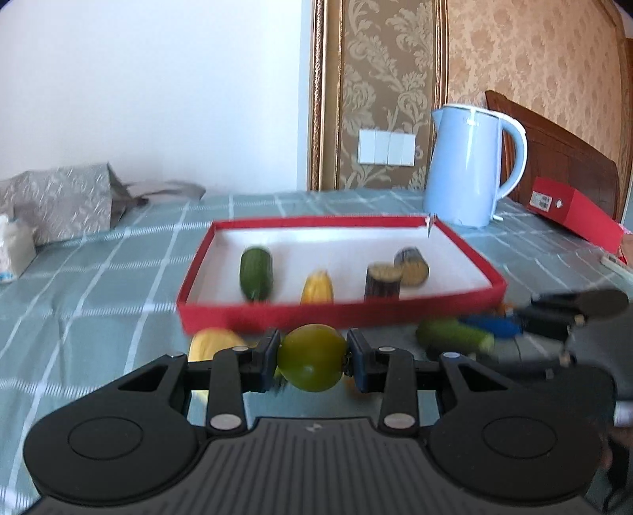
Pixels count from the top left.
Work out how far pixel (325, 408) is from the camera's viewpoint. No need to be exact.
Pixel (325, 408) sits 0.18 m from the camera.
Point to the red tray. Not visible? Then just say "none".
(336, 313)
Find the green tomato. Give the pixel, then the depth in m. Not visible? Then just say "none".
(311, 357), 0.13 m
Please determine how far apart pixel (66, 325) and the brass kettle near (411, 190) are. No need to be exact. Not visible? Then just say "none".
none
